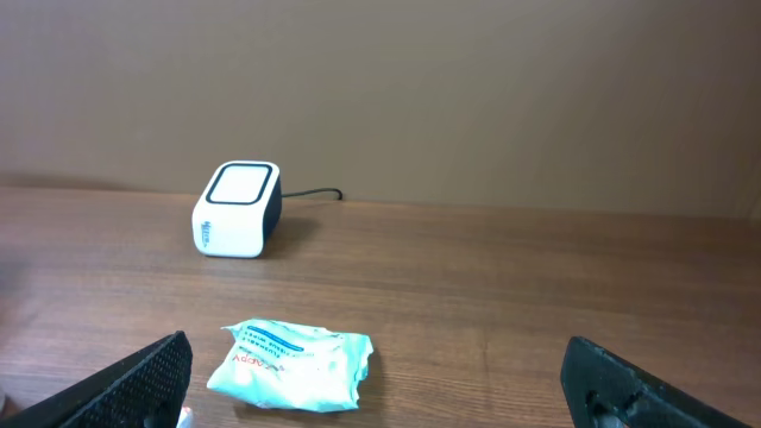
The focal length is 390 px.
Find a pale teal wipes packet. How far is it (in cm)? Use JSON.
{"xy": [294, 366], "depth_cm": 28.7}
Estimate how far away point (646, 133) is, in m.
0.55
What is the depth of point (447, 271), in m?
0.46
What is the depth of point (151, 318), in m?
0.38
